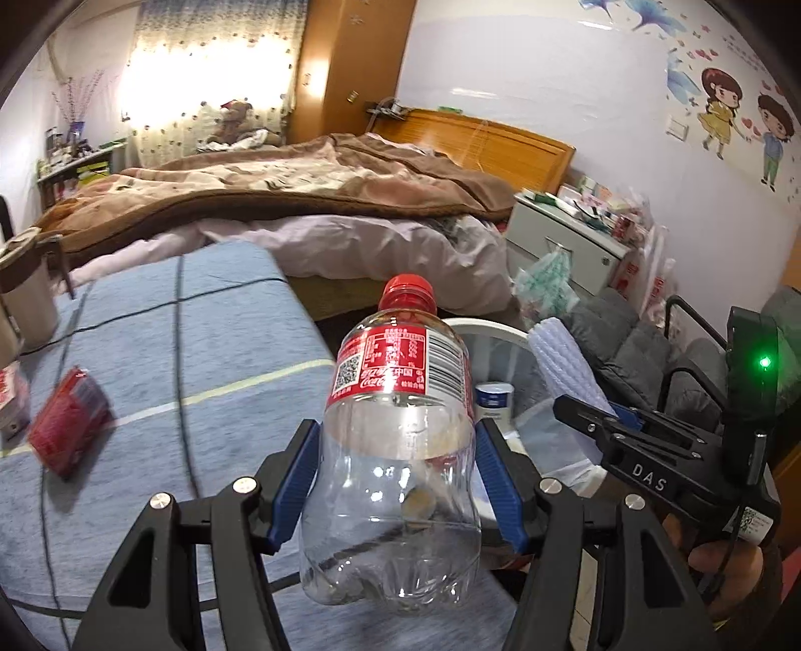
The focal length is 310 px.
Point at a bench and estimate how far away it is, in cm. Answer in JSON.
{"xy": [200, 350], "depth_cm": 24.7}
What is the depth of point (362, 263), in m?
0.698
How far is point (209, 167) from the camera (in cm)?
123.5
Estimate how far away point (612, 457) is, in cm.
11.7
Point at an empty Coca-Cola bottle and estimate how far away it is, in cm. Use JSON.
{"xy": [395, 441], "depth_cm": 9.3}
